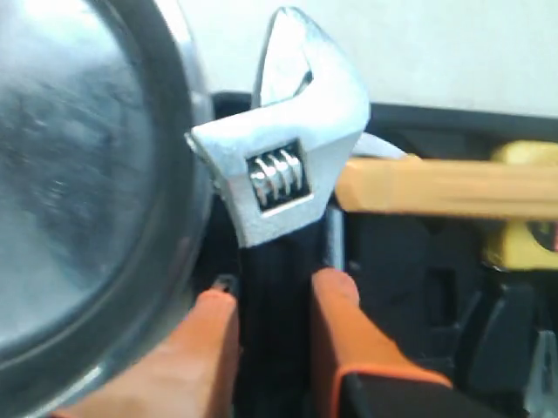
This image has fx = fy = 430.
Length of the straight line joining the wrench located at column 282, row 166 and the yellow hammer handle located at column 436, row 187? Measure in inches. My estimate is 4.1 inches.
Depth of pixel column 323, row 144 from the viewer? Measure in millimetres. Looks like 99 millimetres.
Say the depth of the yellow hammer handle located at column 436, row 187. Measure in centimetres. It's about 17.9 centimetres away.
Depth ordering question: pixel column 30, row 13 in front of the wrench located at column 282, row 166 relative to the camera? no
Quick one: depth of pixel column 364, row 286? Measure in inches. 7.6 inches.
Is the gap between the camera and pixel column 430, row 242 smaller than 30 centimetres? yes
